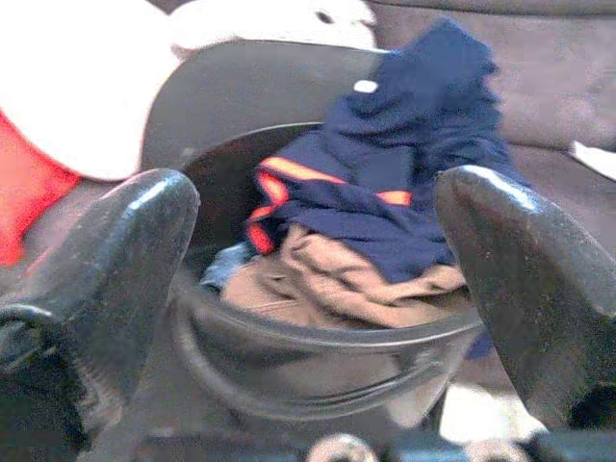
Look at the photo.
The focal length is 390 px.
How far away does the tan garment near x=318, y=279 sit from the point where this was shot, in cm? 34.0 centimetres
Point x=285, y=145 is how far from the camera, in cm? 45.5 centimetres
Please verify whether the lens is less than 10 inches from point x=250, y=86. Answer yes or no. No
